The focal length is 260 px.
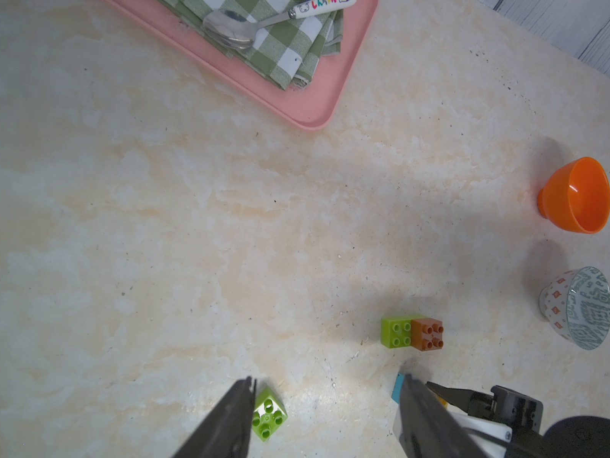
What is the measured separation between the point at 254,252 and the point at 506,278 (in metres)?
0.386

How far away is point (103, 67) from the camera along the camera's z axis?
25.3 centimetres

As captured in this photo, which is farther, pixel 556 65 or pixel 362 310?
pixel 556 65

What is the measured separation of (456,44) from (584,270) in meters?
0.372

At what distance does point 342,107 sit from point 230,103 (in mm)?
133

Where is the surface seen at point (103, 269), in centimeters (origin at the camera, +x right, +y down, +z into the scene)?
(-18.1, 3.5, 24.1)

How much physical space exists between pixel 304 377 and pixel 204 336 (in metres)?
0.117

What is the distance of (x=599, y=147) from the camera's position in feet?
1.556

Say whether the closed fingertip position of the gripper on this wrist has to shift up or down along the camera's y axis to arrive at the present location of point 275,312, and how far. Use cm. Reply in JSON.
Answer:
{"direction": "down", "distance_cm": 3.1}

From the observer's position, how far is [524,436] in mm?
193

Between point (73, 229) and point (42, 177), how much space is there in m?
0.047

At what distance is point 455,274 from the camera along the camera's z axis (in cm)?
35.3

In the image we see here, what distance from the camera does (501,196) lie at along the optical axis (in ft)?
1.277

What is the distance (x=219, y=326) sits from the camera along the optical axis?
0.864ft

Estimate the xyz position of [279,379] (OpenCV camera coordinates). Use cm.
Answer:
(-2.7, 15.5, 27.6)

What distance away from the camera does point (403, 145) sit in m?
0.343

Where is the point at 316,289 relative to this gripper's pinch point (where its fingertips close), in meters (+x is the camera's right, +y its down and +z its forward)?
(0.008, 0.012, 0.201)

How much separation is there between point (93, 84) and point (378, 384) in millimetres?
418

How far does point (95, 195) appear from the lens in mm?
243

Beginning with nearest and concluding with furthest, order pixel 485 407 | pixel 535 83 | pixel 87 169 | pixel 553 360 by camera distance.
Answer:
pixel 485 407 → pixel 87 169 → pixel 553 360 → pixel 535 83

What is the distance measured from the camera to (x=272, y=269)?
0.282m

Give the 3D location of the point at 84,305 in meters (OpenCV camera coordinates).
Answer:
(-0.194, 0.064, 0.234)

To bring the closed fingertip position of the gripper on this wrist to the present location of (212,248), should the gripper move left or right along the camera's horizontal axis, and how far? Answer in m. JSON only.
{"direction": "left", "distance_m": 0.099}

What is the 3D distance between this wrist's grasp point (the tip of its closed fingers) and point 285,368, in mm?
208

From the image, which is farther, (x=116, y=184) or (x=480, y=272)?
(x=480, y=272)

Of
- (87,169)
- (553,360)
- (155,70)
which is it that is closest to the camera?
(87,169)

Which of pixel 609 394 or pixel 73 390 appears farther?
pixel 609 394
